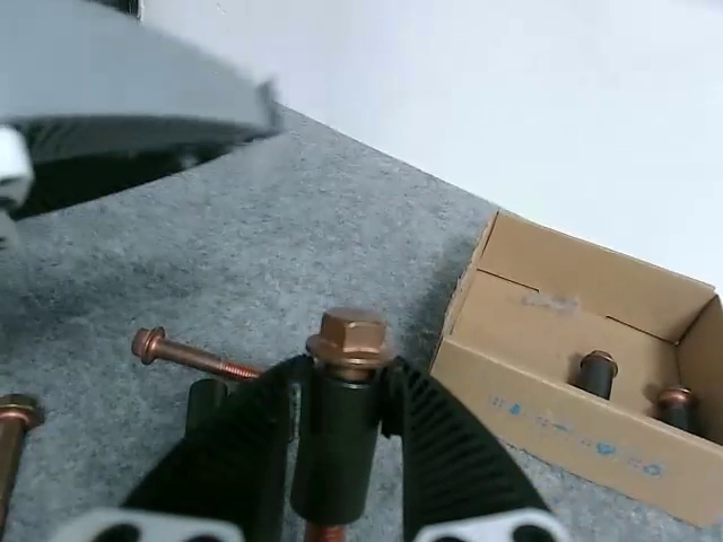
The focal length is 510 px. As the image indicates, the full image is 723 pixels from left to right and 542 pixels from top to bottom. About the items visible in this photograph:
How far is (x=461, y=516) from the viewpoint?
0.079m

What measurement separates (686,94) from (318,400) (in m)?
0.392

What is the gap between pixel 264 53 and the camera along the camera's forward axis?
0.593 meters

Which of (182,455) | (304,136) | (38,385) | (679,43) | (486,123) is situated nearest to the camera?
(182,455)

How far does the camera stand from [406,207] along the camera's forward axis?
18.03 inches

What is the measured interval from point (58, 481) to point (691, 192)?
0.450 metres

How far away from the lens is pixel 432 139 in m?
0.511

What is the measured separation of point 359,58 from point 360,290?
29.1 centimetres

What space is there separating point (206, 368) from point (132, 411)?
1.52 inches

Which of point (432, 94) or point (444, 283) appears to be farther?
point (432, 94)

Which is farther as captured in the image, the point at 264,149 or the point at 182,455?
the point at 264,149

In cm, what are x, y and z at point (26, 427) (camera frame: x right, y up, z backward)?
(-15.1, -6.7, -22.0)

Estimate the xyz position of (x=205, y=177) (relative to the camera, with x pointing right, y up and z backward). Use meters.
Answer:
(-0.143, 0.079, -0.429)

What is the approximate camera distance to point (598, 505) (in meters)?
0.249

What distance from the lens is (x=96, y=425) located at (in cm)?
23.0

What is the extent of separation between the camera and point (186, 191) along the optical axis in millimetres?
406

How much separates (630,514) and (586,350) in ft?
0.374

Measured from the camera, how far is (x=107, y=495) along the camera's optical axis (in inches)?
8.14

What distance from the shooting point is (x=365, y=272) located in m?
0.365

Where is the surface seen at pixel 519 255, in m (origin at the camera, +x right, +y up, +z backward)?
(0.105, 0.012, -0.374)

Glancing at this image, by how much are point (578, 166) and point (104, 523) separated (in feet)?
1.467

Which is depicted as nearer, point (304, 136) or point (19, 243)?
point (19, 243)

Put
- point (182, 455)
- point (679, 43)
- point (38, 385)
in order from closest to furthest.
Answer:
point (182, 455), point (38, 385), point (679, 43)
